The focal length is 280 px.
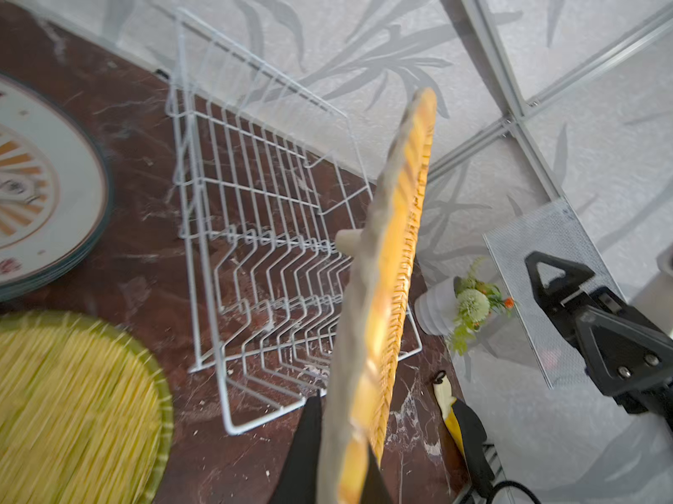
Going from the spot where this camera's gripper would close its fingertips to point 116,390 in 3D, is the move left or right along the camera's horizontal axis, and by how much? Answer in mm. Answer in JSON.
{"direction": "left", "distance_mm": 189}

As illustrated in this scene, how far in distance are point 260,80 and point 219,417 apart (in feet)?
1.685

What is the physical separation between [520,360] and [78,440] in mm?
852

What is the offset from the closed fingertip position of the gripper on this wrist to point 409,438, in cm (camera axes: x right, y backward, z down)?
(13.5, -42.9, 27.1)

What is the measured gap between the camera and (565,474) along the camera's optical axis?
652mm

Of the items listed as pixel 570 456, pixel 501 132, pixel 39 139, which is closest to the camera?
pixel 39 139

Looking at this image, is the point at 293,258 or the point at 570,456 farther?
the point at 570,456

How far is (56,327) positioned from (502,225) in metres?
0.905

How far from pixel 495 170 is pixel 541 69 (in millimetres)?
238

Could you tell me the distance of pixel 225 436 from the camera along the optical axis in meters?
0.306

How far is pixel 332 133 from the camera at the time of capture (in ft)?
2.268

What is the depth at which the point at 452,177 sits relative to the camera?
90.5 cm

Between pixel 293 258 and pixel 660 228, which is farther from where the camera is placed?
pixel 660 228

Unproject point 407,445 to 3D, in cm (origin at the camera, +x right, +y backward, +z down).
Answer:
(12.7, -51.1, 32.5)

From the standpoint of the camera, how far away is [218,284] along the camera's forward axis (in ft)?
1.196

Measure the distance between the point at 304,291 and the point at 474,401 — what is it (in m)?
0.628

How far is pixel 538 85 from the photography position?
2.394 ft

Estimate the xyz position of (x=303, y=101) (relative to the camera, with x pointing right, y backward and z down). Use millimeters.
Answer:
(-68, -589, -294)

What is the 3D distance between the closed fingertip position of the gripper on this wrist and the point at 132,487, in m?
0.238

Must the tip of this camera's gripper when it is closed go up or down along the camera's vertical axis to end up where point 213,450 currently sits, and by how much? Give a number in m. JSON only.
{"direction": "down", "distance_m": 0.143}

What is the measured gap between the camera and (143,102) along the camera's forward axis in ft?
1.274

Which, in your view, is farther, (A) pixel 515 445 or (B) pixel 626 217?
(A) pixel 515 445

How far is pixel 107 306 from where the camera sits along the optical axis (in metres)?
0.275

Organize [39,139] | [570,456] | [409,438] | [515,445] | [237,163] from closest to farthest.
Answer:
[39,139]
[237,163]
[409,438]
[570,456]
[515,445]

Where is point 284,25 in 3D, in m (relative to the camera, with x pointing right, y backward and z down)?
(-0.084, -0.453, -0.342)

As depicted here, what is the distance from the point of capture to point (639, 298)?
0.978 ft

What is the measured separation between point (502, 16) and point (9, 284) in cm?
78.4
